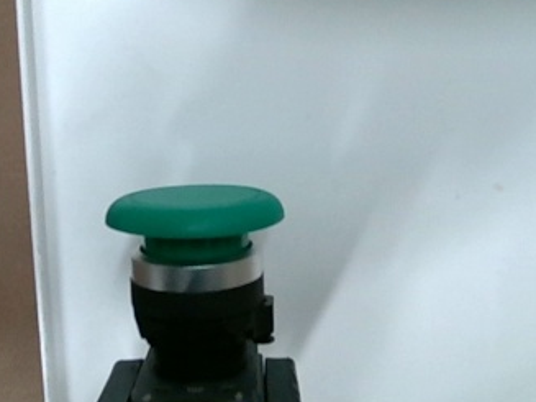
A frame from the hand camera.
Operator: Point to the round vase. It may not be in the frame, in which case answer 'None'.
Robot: None
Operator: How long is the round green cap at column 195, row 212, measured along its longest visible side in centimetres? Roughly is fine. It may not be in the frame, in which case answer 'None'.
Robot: about 3cm
